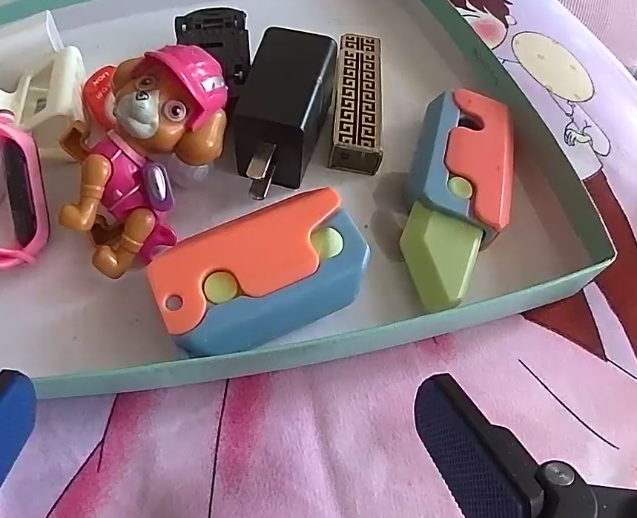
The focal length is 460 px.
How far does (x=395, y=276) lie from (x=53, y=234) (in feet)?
0.436

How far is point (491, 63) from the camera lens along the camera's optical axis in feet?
0.654

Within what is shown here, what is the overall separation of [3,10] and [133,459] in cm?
26.1

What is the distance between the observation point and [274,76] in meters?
0.154

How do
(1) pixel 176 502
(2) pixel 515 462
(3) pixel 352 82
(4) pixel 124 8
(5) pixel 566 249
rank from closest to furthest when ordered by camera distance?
(2) pixel 515 462, (1) pixel 176 502, (5) pixel 566 249, (3) pixel 352 82, (4) pixel 124 8

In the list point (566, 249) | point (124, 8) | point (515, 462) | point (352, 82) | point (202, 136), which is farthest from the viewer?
point (124, 8)

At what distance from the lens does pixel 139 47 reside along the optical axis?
0.216 meters

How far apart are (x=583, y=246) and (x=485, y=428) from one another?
11.3cm

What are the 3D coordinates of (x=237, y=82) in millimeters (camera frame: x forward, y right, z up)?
(173, -31, 71)

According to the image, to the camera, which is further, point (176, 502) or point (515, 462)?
point (176, 502)

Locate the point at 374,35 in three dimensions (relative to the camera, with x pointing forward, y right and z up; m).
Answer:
(0.237, 0.036, 0.125)

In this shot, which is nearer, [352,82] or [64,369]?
[64,369]

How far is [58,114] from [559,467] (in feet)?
0.630

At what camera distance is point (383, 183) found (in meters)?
0.184

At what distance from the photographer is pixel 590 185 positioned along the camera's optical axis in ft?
0.637

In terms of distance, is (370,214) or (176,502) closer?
(176,502)

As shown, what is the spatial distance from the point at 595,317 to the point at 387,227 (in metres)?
0.098

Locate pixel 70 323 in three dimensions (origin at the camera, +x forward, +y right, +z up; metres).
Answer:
(0.143, -0.087, -0.024)

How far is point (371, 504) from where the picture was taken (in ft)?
0.421

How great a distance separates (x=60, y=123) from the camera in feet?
0.499

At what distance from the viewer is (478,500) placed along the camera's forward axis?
0.081 metres

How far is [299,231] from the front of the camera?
0.145 meters

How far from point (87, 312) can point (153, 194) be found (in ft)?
0.164
